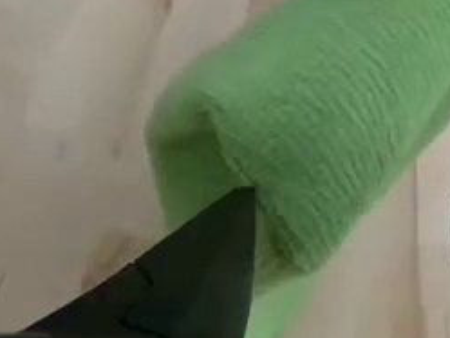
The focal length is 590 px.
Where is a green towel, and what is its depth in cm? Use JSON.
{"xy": [302, 114], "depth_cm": 10.0}
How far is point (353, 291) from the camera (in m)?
0.31
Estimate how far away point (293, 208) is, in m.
0.10
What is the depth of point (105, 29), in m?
0.30
